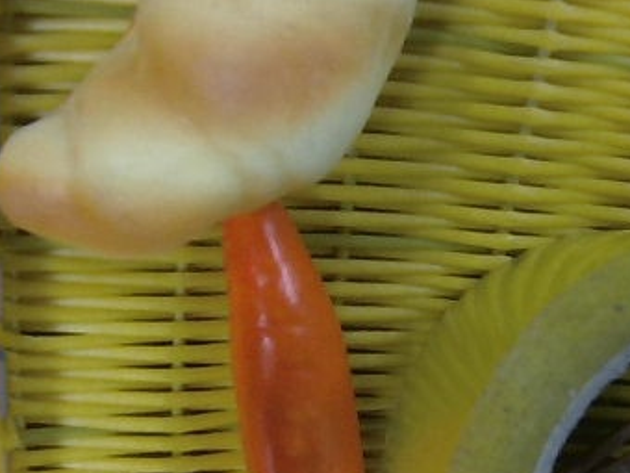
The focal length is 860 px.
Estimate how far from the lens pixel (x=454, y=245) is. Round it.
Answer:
approximately 18 cm
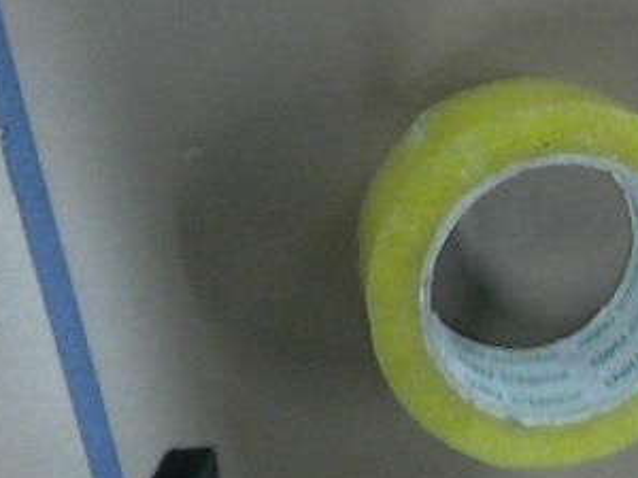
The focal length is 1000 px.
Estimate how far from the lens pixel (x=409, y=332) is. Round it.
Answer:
approximately 28 cm
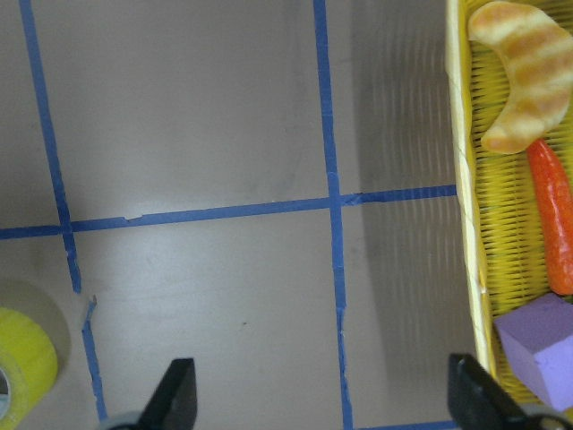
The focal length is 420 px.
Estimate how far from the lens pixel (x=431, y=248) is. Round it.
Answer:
approximately 38 cm
